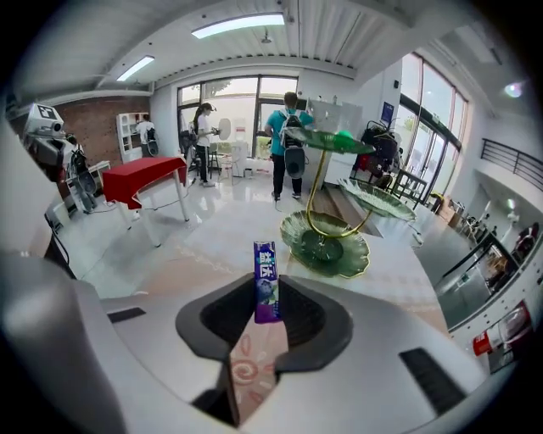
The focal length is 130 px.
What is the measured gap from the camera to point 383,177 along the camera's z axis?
94.10 inches

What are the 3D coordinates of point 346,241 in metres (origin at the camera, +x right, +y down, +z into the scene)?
(0.221, 0.079, 0.330)

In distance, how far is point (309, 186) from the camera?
2811 mm

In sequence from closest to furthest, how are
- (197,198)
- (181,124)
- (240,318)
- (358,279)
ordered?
(240,318)
(358,279)
(197,198)
(181,124)

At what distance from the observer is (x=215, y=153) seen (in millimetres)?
2774

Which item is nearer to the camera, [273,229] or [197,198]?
[273,229]

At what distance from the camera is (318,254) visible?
0.301 m

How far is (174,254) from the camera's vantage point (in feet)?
0.866

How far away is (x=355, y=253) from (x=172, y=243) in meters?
1.553

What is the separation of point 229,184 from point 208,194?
0.601 metres

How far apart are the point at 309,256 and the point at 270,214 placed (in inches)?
8.71

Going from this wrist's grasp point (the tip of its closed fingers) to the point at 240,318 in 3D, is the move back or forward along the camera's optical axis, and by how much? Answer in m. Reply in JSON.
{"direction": "back", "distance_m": 0.028}

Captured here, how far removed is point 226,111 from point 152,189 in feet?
10.286

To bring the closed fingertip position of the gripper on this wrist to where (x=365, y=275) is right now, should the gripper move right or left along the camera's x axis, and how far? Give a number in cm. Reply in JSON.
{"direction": "right", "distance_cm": 25.8}

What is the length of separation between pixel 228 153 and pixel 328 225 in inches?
142.78

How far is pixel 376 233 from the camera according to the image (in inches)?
50.77

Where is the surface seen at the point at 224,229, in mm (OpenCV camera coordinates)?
(-131, 46, 365)

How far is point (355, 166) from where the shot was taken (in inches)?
96.93

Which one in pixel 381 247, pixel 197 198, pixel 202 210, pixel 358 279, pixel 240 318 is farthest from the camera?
pixel 197 198

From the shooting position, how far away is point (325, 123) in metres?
2.054

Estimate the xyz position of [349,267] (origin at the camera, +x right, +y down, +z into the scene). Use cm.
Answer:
(18.1, 12.2, 25.1)

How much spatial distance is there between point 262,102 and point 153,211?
3315mm

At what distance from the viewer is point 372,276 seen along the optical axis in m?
0.265

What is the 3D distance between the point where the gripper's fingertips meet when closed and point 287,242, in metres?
0.194

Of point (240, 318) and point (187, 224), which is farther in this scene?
point (187, 224)

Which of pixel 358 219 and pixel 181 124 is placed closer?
pixel 358 219

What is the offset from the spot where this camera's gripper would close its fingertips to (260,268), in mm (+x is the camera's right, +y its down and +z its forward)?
(-1, -5, 2)
